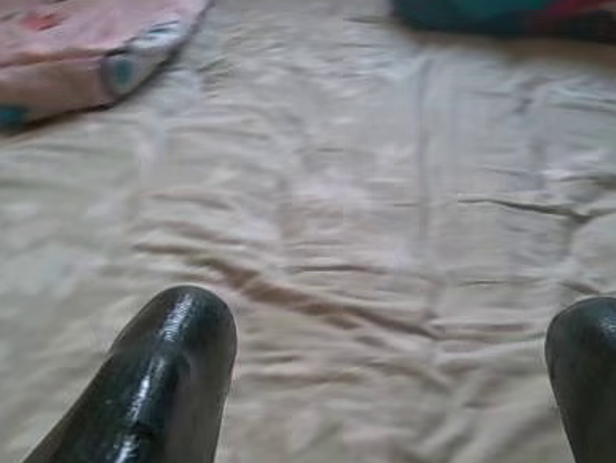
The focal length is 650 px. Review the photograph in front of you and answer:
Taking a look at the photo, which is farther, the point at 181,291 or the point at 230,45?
the point at 230,45

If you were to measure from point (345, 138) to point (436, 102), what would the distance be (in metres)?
0.150

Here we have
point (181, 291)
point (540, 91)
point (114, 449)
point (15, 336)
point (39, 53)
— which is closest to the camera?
point (114, 449)

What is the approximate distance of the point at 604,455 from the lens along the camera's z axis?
8.1cm

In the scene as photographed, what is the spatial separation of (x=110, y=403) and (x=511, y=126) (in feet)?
2.337

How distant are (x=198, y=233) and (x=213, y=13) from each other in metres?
0.531

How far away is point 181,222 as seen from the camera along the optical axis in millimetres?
528

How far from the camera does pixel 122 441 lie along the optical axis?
0.062 m

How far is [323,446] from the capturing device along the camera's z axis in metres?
0.351

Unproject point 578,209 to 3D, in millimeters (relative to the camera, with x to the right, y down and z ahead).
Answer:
(252, -20, 583)

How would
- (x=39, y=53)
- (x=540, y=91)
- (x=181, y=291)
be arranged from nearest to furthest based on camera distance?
(x=181, y=291)
(x=39, y=53)
(x=540, y=91)

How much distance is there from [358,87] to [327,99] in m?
0.056

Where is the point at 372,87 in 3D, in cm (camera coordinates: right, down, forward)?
(7.8, -17.3, 78.6)

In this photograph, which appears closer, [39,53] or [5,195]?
[5,195]

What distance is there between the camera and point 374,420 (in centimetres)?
36.8

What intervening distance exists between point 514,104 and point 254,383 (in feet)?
1.762

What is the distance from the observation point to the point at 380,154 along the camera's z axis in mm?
651

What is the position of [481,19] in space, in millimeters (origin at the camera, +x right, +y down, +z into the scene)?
(251, -305, 939)

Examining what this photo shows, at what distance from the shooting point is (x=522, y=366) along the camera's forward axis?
0.410 m

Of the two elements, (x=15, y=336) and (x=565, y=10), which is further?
(x=565, y=10)

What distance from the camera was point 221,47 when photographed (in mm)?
858

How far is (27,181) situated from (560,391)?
1.795ft

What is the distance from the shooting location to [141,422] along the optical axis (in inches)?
2.54
